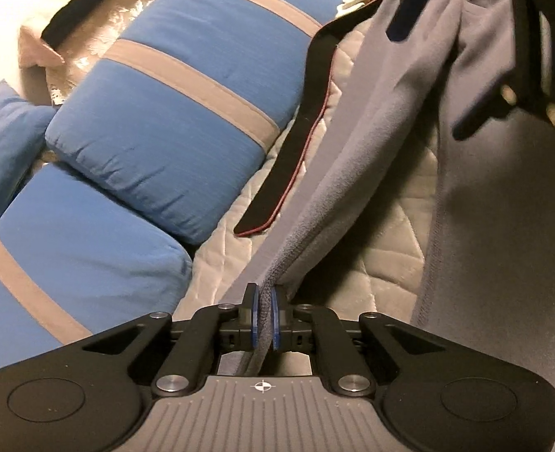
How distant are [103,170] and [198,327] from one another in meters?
0.40

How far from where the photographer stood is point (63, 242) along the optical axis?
0.36m

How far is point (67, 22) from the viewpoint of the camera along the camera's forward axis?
1.297ft

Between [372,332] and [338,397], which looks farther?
[372,332]

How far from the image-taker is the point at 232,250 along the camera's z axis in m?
0.37

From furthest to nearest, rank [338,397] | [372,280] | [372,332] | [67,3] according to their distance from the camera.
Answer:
[67,3], [372,280], [372,332], [338,397]

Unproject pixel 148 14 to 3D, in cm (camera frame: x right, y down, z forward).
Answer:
(-23.3, -39.3, 43.5)

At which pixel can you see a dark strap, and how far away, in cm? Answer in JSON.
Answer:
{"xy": [298, 141], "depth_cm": 40.6}

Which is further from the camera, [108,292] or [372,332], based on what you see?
[108,292]

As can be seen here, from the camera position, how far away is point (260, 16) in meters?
0.47

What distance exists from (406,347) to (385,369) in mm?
15

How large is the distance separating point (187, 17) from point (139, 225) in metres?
0.37

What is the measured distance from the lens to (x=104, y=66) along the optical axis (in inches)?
15.95

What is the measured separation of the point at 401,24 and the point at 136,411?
9.91 inches

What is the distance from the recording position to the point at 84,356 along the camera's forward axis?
0.207 ft

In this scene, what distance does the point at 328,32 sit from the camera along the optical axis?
475 mm

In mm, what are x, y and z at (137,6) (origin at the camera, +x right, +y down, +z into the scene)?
(-302, -484, 498)

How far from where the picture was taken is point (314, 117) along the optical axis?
1.343ft

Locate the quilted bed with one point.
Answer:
(380, 232)
